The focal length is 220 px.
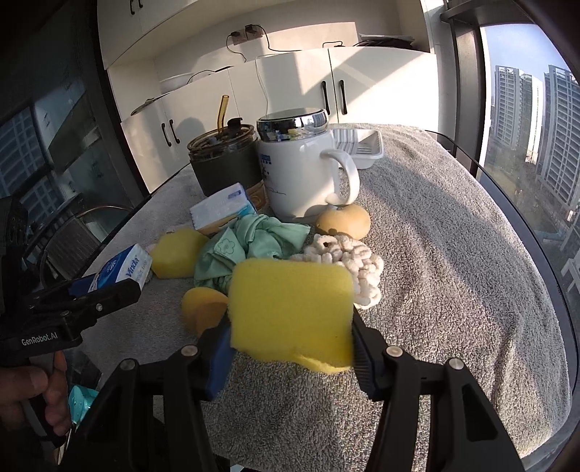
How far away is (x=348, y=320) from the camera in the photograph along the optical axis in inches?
3.84

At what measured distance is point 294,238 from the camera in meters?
0.18

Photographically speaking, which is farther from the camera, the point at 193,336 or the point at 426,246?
the point at 426,246

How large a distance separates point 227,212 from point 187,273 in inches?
3.39

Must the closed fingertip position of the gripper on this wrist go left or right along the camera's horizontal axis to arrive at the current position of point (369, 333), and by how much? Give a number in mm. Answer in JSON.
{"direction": "right", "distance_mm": 33}

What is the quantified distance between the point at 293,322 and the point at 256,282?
0.03 metres

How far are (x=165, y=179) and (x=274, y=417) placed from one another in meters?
1.30

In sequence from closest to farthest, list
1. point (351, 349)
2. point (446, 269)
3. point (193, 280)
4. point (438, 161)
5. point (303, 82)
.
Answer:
point (351, 349)
point (446, 269)
point (193, 280)
point (438, 161)
point (303, 82)

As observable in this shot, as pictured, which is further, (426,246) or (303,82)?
(303,82)

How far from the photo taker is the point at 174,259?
0.21 metres

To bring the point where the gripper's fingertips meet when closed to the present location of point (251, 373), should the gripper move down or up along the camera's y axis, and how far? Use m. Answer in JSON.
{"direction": "down", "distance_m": 0.050}

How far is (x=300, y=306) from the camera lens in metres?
0.10

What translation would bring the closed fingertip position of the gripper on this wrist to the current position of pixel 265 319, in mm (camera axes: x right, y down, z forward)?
(-13, -6, -33)

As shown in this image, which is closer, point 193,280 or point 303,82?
point 193,280

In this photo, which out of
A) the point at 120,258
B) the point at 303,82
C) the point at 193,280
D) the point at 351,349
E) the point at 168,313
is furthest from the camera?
the point at 303,82

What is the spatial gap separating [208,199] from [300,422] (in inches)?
7.34

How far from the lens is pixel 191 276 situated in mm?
222

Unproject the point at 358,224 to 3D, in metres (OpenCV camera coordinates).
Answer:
(0.062, -0.026, 0.198)

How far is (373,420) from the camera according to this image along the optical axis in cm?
10.2

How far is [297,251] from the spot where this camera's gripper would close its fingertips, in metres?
0.07

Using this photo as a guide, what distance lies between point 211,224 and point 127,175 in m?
1.34

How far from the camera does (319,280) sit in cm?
10.5

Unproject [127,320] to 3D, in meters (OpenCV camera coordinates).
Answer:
(-0.180, 0.075, 0.189)

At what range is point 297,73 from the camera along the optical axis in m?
0.60

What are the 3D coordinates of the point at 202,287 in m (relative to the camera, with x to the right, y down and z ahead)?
(-0.070, 0.028, 0.165)

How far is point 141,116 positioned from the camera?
0.80 m

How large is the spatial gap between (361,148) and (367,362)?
435mm
